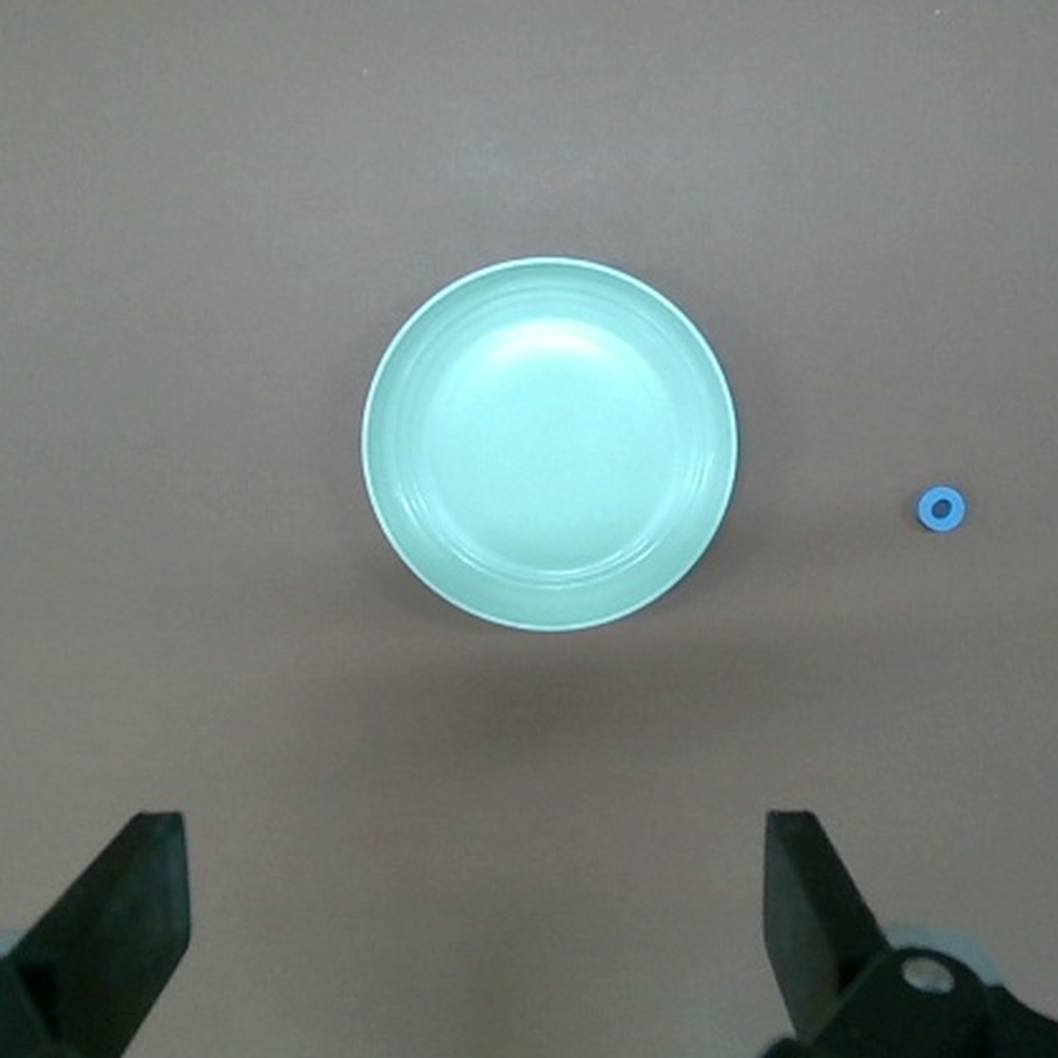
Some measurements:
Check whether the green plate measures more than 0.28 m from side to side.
no
